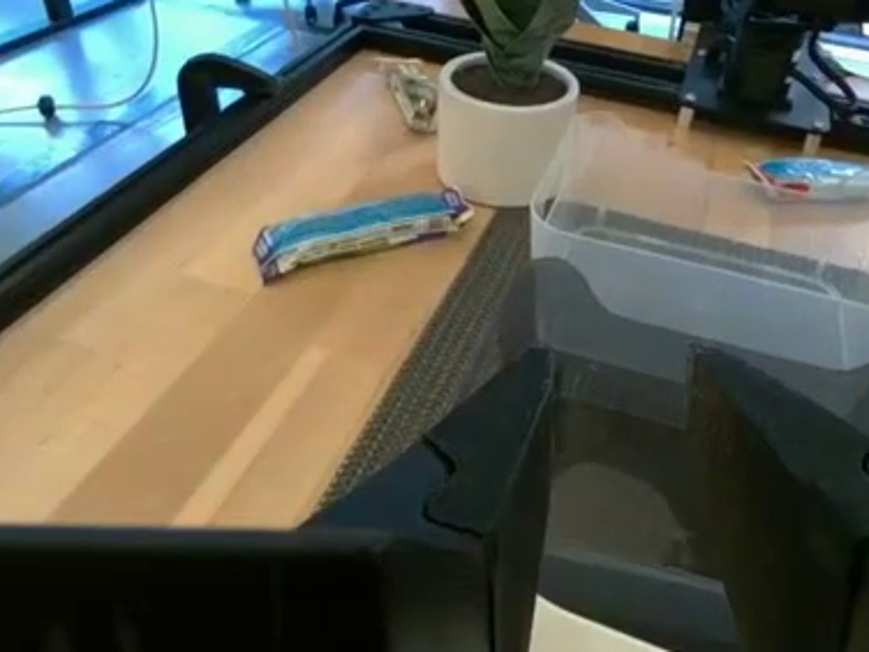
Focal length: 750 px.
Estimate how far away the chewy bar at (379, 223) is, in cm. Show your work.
True span ≈ 13.6 cm
Endpoints: (254, 257), (464, 201)
Span in pixels = √((464 − 254)² + (257 − 201)²) = 217 px
Distance = focal length × true span ÷ span in pixels = 750 × 13.6 ÷ 217 = 47.0 cm
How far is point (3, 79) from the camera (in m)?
2.359
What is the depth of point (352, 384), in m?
0.379
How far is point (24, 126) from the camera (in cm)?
216.3
